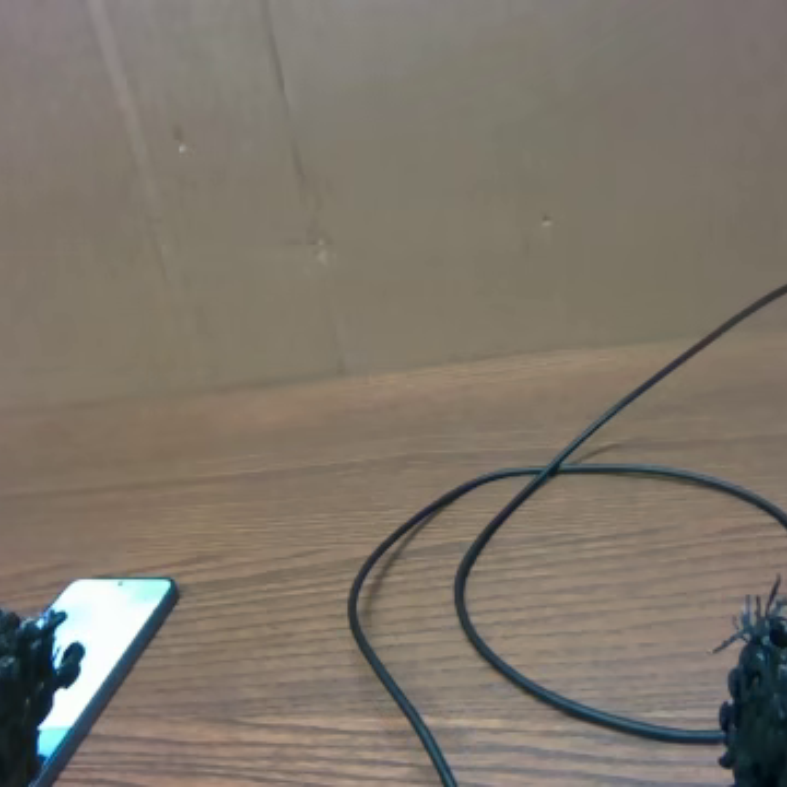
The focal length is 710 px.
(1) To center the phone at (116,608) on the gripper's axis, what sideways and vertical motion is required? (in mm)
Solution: left: 164, then down: 211
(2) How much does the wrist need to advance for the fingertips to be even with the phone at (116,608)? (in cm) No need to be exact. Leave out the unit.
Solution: 24
